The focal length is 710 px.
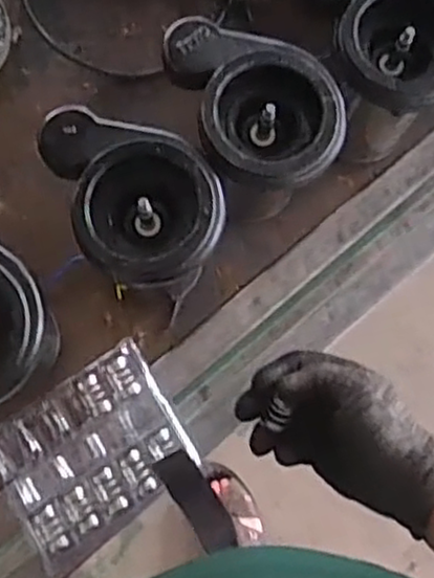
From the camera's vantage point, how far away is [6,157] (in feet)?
2.431

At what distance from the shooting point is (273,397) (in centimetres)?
56.3

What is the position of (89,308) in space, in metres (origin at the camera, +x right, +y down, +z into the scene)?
(-0.129, 0.018, 0.716)

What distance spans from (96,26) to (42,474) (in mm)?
483

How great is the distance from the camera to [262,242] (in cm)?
72.7

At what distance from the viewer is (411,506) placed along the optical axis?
527 mm

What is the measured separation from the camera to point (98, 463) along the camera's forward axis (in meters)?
0.675

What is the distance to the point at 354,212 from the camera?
73.6 cm

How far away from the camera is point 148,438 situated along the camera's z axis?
679mm

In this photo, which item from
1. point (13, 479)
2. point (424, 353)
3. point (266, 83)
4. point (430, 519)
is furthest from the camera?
point (424, 353)

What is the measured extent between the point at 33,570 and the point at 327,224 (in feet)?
1.401

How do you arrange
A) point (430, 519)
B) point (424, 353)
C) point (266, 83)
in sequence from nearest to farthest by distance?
point (430, 519), point (266, 83), point (424, 353)

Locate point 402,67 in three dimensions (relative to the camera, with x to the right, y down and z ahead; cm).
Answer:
(16.7, -20.1, 62.5)

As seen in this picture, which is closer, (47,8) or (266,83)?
(266,83)

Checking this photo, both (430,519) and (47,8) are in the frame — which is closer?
(430,519)

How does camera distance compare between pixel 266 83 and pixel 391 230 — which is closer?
pixel 266 83

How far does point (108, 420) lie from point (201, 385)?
9.6 cm

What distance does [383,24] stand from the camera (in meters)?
0.609

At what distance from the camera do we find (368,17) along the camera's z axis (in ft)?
1.999

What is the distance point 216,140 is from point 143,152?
0.059 meters

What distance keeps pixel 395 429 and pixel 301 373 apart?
0.076 metres

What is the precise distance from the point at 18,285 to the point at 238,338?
0.258 meters

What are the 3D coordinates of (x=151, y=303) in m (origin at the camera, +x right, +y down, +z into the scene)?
(-0.066, 0.012, 0.718)
